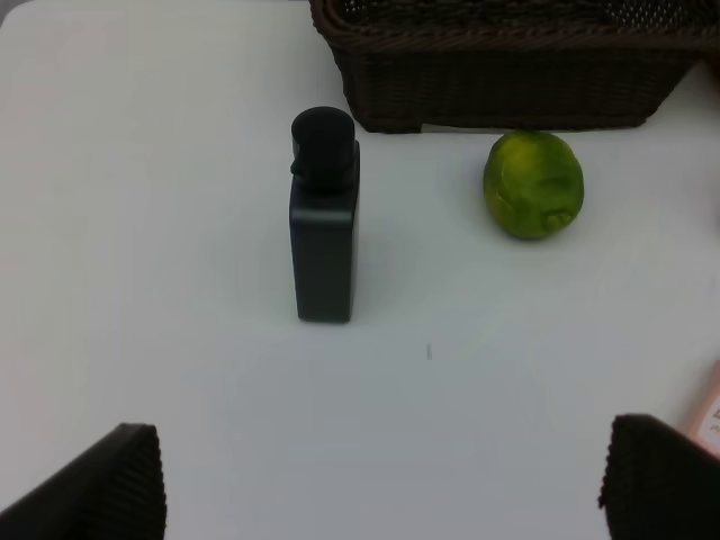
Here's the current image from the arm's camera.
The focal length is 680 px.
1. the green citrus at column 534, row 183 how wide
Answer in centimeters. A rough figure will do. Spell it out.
Seven centimetres.
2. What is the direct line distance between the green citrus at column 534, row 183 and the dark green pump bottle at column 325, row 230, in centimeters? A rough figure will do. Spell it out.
Seventeen centimetres.
